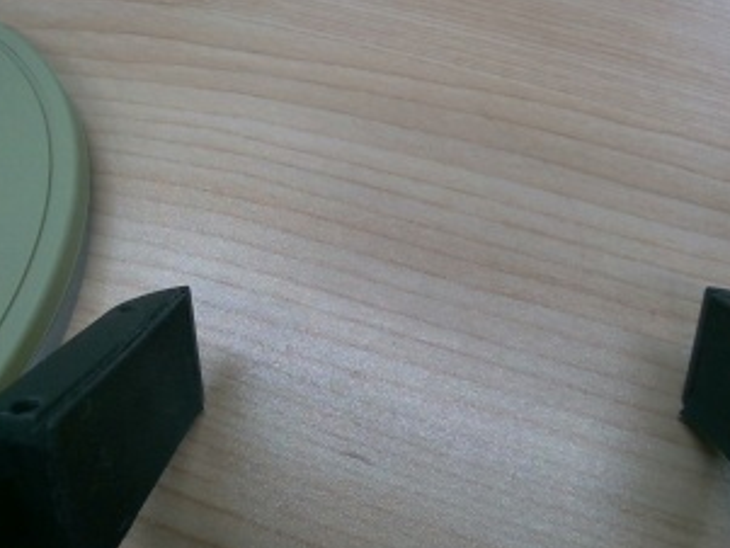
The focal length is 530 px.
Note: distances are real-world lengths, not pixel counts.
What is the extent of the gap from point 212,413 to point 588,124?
105 mm

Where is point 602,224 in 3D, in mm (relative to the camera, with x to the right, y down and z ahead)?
(51, -11, 110)

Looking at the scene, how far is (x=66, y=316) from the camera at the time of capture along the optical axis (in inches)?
4.22

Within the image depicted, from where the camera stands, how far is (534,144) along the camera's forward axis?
0.121 meters

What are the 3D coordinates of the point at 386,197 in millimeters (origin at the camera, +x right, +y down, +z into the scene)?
(5, -17, 116)

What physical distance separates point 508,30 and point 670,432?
0.352 ft

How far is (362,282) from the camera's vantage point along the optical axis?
0.353 feet

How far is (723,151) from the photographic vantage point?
11.7 centimetres

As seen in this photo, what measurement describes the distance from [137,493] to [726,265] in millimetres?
114

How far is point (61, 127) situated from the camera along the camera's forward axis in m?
0.118

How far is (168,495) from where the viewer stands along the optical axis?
0.091 meters

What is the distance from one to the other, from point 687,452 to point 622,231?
45 millimetres

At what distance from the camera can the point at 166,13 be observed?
5.86 inches

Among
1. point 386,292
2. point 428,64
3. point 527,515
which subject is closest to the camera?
point 527,515

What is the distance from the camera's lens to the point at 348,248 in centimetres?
11.1

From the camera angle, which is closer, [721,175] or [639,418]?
[639,418]

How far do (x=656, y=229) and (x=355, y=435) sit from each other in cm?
7.6

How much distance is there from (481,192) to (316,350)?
50 millimetres

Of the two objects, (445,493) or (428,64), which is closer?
(445,493)

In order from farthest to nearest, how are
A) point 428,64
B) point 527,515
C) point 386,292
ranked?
point 428,64 > point 386,292 > point 527,515

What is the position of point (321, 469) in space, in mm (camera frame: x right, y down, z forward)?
(-7, 34, 92)

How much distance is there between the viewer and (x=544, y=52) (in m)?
0.135

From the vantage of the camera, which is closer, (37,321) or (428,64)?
(37,321)
